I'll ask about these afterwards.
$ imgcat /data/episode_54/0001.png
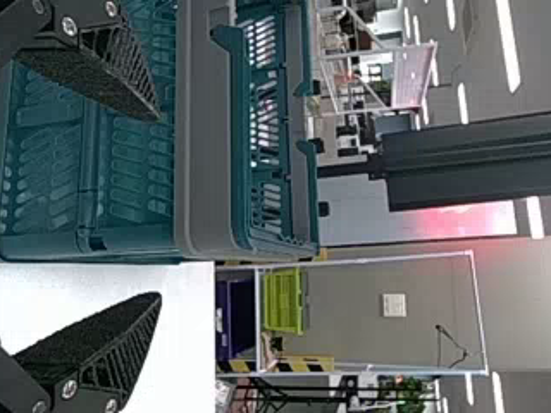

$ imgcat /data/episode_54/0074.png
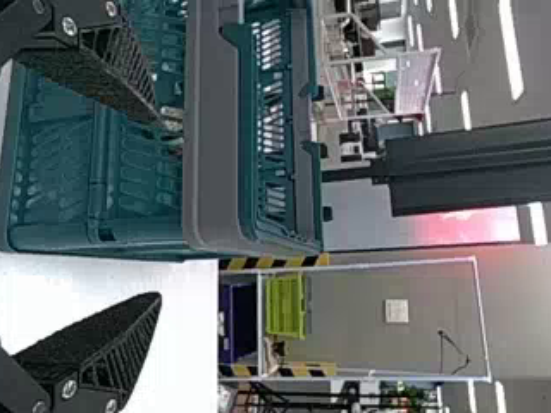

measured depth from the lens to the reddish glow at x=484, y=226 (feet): 7.0
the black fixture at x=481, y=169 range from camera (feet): 4.7
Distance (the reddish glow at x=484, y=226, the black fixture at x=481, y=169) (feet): 2.9
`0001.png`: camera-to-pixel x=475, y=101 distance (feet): 15.7
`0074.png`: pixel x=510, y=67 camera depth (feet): 13.2
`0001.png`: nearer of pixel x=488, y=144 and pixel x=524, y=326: pixel x=488, y=144
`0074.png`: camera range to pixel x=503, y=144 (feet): 4.6
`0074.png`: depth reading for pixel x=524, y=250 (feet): 6.5
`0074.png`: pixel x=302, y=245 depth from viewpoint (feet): 1.3
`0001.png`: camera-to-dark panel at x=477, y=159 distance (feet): 4.5
